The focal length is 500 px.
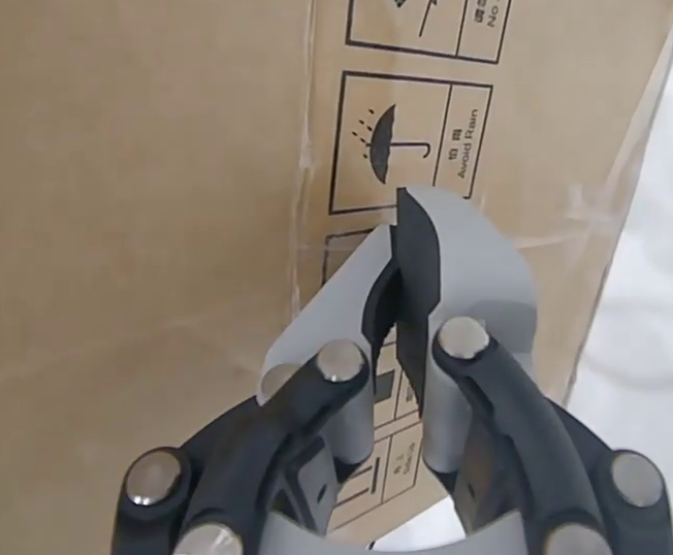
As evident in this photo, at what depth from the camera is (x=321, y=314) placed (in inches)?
4.02

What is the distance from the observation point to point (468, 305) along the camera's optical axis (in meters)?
0.093

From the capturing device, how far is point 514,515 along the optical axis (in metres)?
0.067

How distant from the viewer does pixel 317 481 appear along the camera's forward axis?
8.8 cm

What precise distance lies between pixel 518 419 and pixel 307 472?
0.113 feet

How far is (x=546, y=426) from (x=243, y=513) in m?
0.042

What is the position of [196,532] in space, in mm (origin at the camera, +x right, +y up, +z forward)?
(-17, -31, 69)

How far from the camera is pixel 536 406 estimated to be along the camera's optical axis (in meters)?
0.075

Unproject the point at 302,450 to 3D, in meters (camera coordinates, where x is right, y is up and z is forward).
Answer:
(-0.005, -0.027, 0.083)

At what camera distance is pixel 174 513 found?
0.075 meters

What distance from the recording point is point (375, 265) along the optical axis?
0.362 ft

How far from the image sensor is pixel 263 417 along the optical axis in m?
0.082

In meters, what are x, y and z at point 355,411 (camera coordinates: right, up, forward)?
(0.003, -0.023, 0.087)

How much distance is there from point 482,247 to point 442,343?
0.025m

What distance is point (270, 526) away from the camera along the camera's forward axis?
72 mm
